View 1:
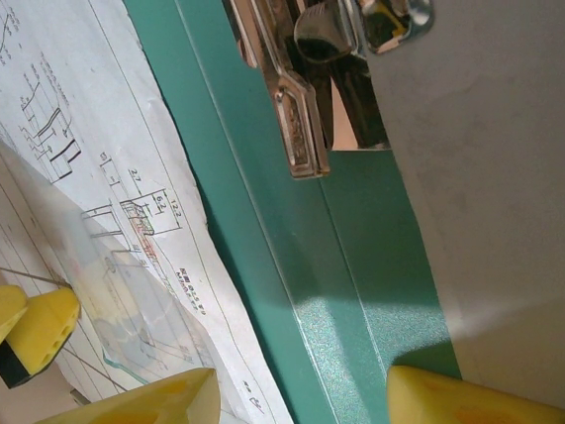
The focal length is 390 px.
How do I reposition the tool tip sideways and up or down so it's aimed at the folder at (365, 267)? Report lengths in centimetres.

1.2 centimeters right; 3.2 centimeters up

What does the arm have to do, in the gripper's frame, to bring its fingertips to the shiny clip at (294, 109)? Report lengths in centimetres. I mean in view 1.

0.2 centimeters left; 6.2 centimeters up; 0.4 centimeters forward

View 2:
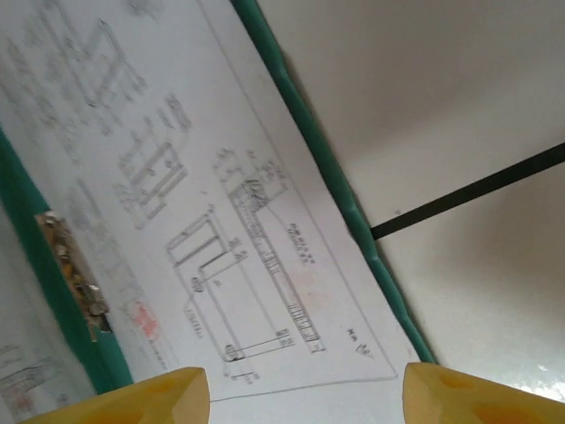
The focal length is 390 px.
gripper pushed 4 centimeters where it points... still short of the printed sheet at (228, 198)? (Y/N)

Y

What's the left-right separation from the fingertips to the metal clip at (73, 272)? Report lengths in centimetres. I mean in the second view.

14.9 centimeters left

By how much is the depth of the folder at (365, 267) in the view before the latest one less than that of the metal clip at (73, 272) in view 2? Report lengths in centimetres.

17.6 centimeters

